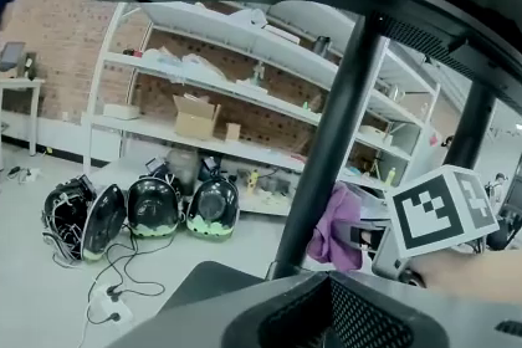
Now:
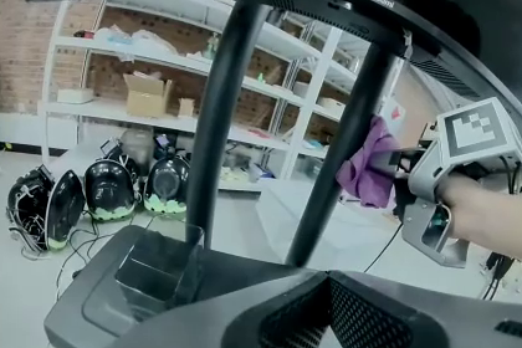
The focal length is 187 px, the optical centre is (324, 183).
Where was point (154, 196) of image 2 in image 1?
[198, 217]
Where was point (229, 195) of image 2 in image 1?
[269, 219]
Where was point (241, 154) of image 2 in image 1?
[282, 179]
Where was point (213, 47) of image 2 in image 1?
[259, 75]
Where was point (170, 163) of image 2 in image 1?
[217, 185]
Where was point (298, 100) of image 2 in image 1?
hidden
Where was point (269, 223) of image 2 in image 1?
hidden
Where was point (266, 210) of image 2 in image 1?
hidden
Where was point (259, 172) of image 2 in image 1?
hidden
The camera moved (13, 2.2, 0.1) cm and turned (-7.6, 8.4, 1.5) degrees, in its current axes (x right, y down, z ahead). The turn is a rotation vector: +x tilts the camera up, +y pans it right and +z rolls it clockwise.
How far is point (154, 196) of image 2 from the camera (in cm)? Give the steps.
Same point in image 1: (198, 217)
Lens distortion: too large to triangulate
Depth by eye ≈ 94.4 cm
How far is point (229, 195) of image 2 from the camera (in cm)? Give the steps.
Same point in image 1: (269, 219)
Lens distortion: too large to triangulate
Depth by eye ≈ 168.0 cm
